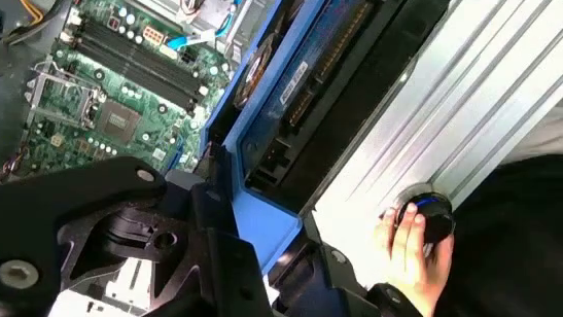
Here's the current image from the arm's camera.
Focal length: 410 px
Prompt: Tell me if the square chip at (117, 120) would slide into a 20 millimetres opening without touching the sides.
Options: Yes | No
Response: No

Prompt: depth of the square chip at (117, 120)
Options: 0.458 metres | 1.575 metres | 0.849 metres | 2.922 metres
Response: 0.458 metres

